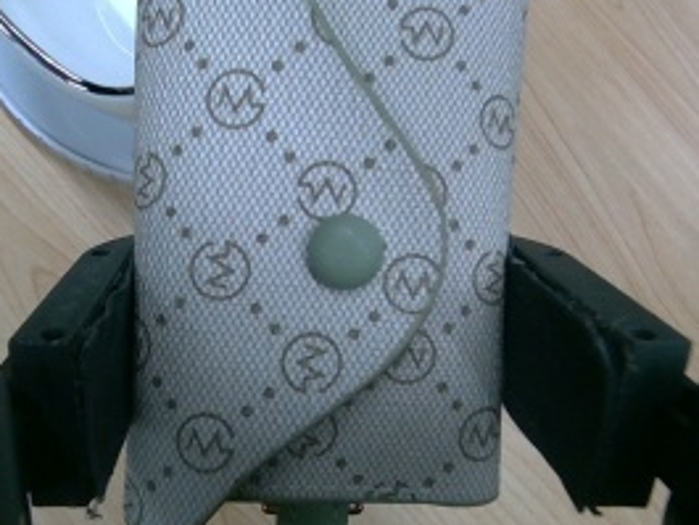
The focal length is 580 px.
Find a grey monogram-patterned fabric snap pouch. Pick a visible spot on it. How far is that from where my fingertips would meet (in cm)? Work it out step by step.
Where the fingertips would meet: at (316, 270), depth ≈ 11.2 cm
Grey monogram-patterned fabric snap pouch: at (331, 54), depth ≈ 7.7 cm
Ahead = object depth - fingertip depth = 7.7 - 11.2 = -3.5 cm
Right of the fingertips ≈ -0.1 cm
Down from the fingertips ≈ -3.1 cm
Distance = sqrt(ahead^2 + right^2 + down^2) = sqrt((-3.5)^2 + (-0.1)^2 + (-3.1)^2) = 4.7 cm
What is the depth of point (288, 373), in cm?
7.8
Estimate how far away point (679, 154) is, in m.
0.265
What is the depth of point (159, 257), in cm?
8.0
